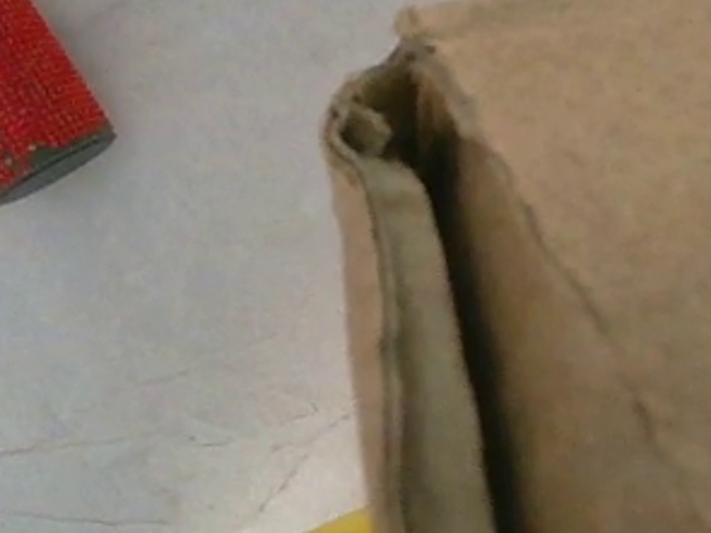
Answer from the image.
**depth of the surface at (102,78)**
around 28.6 cm

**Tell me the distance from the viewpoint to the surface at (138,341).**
around 29.2 cm

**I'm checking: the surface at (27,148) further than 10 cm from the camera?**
yes

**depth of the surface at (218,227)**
around 29.1 cm

